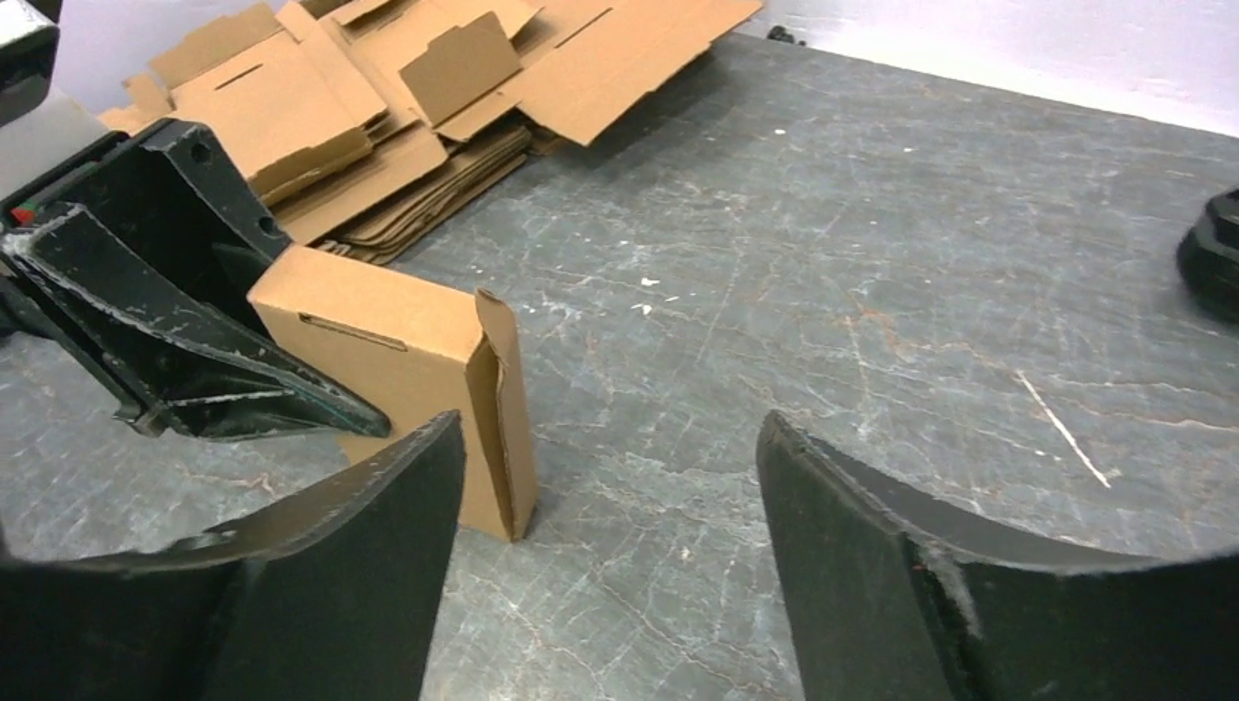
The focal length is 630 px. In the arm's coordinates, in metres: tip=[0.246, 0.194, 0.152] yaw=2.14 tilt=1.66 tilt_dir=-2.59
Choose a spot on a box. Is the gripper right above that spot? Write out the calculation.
Box: at (411, 339)
Where the gripper would land: (652, 645)
Gap right in the picture ~ -0.063 m
Gap up in the picture ~ 0.046 m
Picture right, in the arm's axes = (cos(yaw), sin(yaw)) = (cos(2.14), sin(2.14)) = (-0.539, 0.842)
Picture up, in the arm's axes = (-sin(yaw), cos(yaw)) = (-0.842, -0.539)
Move = gap right * picture right + gap up * picture up = -0.063 * (-0.539, 0.842) + 0.046 * (-0.842, -0.539) = (-0.005, -0.078) m
Goal = tip + move = (0.246, 0.194) + (-0.005, -0.078) = (0.241, 0.116) m
Length of the move = sqrt((-0.005)**2 + (-0.078)**2) = 0.078 m
Lined up (within 0.02 m)? 0.078 >= 0.02, so no
